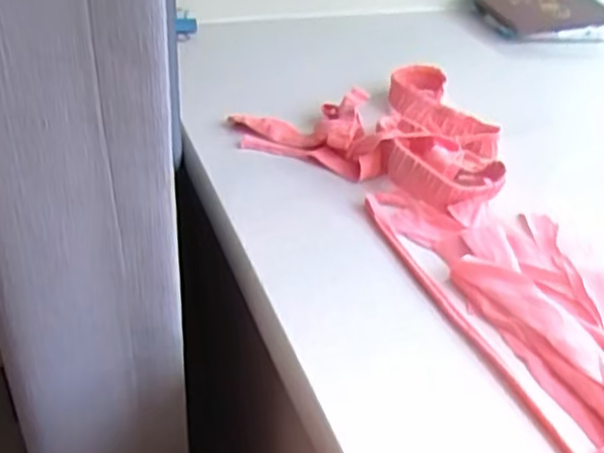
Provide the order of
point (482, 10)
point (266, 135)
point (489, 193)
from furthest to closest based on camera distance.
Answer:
1. point (482, 10)
2. point (266, 135)
3. point (489, 193)

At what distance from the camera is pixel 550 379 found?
397 millimetres

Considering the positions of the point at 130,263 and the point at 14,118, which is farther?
the point at 130,263

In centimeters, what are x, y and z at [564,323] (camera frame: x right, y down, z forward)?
(15.7, 5.8, 41.5)

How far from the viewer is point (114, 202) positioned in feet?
1.186

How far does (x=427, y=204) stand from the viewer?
20.41 inches

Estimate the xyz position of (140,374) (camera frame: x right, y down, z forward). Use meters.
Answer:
(-0.100, 0.092, 0.448)

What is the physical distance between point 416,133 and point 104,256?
0.276 meters

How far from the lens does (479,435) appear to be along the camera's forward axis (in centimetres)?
37.9

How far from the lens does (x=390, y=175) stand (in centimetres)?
53.1

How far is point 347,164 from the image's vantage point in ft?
1.826

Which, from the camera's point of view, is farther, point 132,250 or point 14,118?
point 132,250

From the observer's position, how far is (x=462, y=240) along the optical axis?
47.5 centimetres

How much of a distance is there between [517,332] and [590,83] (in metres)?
0.564

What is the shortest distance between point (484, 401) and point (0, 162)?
277mm

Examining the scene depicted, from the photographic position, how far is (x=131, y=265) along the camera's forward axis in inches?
15.36

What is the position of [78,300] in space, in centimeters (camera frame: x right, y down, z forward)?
(-12.1, 4.0, 39.3)

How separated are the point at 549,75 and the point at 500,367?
561 mm

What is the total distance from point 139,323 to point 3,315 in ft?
0.237

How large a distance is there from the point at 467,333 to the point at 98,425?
0.246 metres

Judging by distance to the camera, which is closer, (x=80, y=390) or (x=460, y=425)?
(x=460, y=425)

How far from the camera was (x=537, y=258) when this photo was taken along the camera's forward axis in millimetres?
472

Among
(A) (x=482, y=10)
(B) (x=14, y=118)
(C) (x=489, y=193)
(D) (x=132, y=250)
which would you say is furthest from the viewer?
(A) (x=482, y=10)
